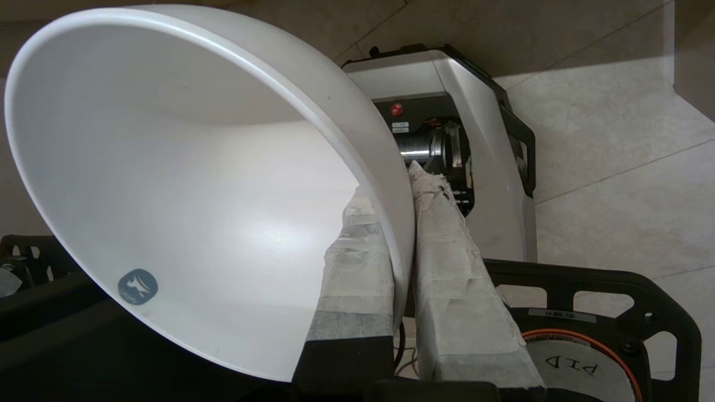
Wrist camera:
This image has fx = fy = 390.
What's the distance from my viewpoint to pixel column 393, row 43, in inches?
Approx. 43.3 in
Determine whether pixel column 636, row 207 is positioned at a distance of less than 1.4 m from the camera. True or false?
True
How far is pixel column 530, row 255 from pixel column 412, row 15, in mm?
Approx. 693 mm
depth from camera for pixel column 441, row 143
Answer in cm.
Approx. 95.5 cm
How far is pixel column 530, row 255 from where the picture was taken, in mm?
Approx. 962 mm
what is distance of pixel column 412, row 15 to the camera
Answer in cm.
Approx. 104.5 cm
